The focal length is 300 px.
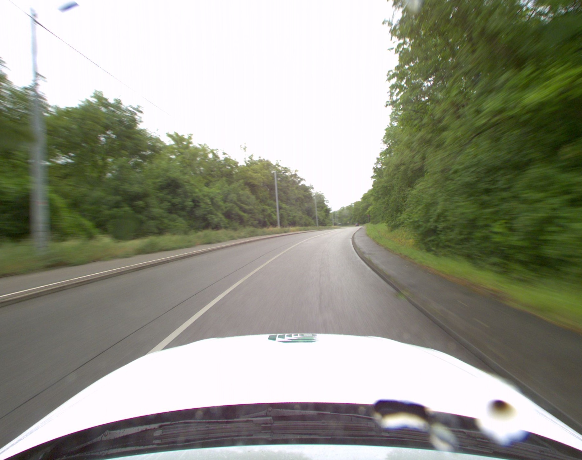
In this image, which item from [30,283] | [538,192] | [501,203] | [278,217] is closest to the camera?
[538,192]

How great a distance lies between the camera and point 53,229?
1293 centimetres

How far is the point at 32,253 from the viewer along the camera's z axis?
31.9ft

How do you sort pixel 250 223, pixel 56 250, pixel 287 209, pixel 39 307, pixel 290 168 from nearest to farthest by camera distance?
pixel 39 307 < pixel 56 250 < pixel 250 223 < pixel 287 209 < pixel 290 168

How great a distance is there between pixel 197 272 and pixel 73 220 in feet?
35.8

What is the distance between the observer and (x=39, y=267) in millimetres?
9250

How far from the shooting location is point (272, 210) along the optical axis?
5001 cm

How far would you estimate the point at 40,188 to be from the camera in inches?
492

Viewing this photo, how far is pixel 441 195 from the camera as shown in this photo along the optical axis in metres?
10.7

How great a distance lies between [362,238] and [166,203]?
16218 millimetres

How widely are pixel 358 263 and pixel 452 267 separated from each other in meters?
3.67

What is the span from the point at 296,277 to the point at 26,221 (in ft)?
42.7

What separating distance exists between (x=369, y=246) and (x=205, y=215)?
52.7 ft

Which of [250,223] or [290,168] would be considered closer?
[250,223]

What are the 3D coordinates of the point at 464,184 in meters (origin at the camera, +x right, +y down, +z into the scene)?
(5.50, -1.43, 9.51)

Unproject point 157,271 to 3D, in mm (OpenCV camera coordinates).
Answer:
(-4217, 1292, 9436)

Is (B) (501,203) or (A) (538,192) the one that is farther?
(B) (501,203)

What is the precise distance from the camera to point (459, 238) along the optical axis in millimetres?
10023

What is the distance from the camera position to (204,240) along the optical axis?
21.4 meters

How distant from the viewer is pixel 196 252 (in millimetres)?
14158

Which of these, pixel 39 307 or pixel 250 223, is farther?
pixel 250 223

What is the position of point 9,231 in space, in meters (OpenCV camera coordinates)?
(-12.44, 0.06, 13.07)

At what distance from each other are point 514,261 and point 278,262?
288 inches
